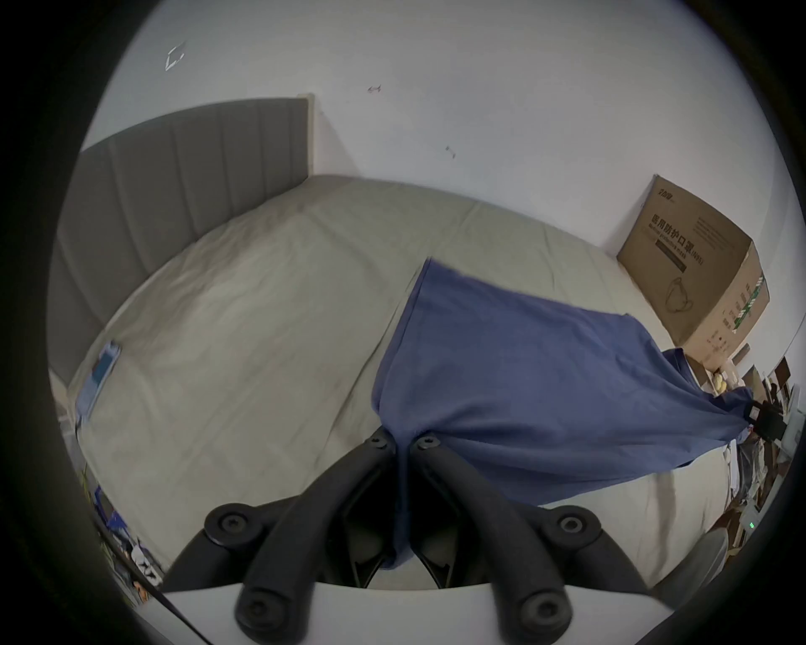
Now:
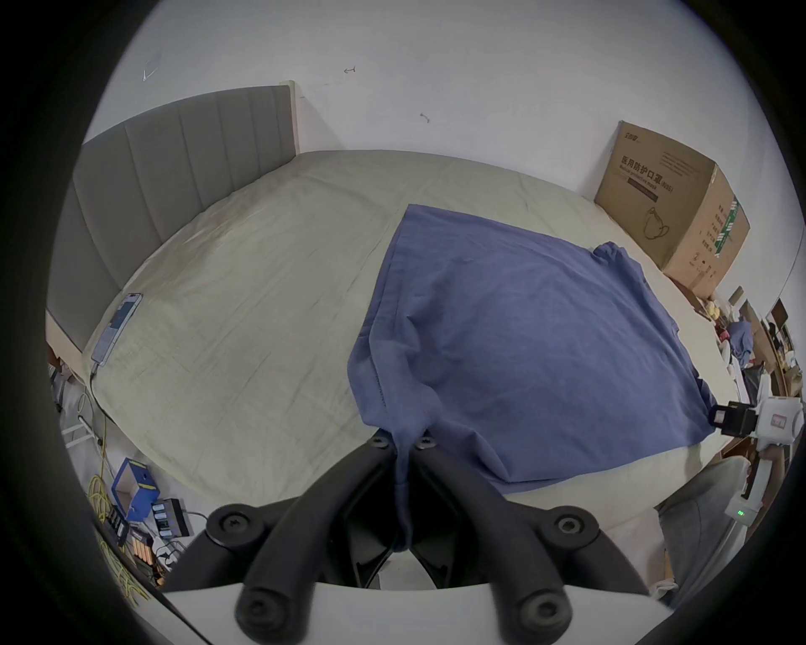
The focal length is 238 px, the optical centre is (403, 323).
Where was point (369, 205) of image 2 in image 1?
[373, 275]
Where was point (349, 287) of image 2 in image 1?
[335, 418]
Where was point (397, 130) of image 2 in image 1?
[419, 163]
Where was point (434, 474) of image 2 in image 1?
on the gripper
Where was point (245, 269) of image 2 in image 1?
[222, 359]
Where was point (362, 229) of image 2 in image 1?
[360, 318]
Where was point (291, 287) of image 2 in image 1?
[269, 405]
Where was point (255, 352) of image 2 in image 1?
[232, 485]
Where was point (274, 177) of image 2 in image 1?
[277, 207]
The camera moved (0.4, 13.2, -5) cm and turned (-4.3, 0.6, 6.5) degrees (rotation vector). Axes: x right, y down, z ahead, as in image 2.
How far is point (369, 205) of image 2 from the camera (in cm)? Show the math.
In image 1: (373, 275)
Lens distortion: too large to triangulate
Depth ~ 43.4 cm
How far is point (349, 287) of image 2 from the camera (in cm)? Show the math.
In image 1: (335, 418)
Lens distortion: too large to triangulate
Depth ~ 28.2 cm
